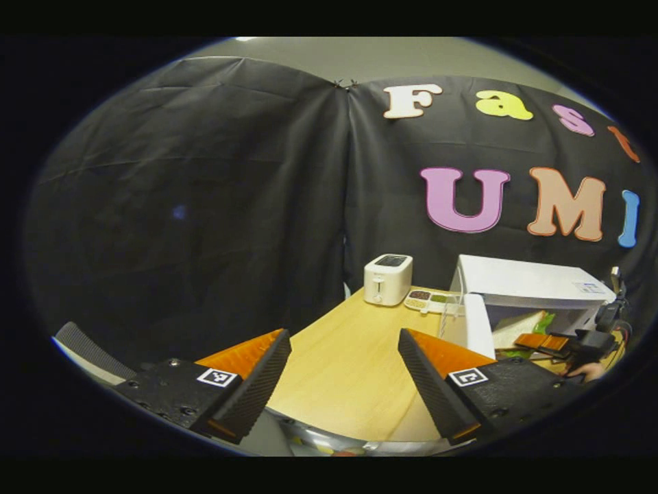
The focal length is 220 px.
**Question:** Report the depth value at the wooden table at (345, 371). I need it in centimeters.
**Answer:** about 41.7 cm

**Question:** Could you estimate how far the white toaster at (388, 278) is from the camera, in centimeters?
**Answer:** about 64.7 cm

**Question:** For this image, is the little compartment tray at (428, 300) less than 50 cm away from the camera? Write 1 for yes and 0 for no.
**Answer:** 0

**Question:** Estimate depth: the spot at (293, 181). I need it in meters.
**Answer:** about 0.760 m

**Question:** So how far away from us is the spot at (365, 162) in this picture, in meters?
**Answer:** about 0.862 m

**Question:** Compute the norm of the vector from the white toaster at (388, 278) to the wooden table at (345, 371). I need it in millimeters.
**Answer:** about 343 mm

